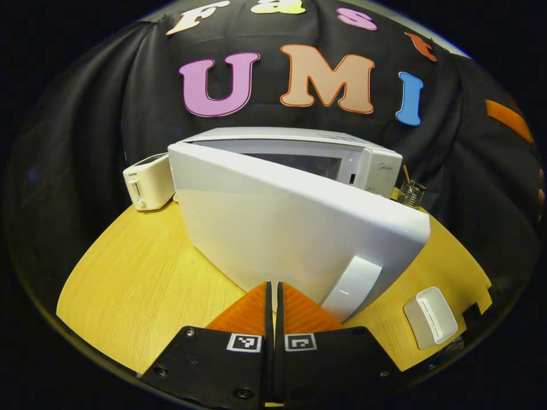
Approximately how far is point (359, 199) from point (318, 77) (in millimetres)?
643

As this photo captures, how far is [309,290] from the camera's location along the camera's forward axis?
6.06 inches

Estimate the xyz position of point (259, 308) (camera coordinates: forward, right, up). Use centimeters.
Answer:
(9.9, -0.9, -7.6)

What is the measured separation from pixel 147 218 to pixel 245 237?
447 mm

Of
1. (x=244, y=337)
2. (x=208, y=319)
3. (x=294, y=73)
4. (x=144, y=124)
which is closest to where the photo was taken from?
(x=244, y=337)

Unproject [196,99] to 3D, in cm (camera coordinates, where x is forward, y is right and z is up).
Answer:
(53.4, -29.1, 45.6)

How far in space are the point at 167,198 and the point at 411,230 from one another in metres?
0.631

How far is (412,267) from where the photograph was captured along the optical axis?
1.024 ft

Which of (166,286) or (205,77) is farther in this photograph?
(205,77)

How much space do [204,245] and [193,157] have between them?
178 millimetres

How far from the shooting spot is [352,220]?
101mm

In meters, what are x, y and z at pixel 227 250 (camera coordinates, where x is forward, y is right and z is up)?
(0.237, -0.064, -0.071)

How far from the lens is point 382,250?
0.095m

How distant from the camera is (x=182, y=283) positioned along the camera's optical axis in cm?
27.4

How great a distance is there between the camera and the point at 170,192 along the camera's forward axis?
55.5 cm

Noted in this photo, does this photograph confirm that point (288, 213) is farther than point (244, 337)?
Yes

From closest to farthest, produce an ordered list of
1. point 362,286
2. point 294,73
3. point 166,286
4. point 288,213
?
1. point 362,286
2. point 288,213
3. point 166,286
4. point 294,73

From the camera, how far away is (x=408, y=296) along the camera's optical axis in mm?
238

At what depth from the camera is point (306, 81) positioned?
49.2 cm

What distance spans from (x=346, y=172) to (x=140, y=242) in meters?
0.510

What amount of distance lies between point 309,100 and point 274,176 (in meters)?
0.582

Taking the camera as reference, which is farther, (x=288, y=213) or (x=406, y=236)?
(x=288, y=213)

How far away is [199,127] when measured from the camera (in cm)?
59.6
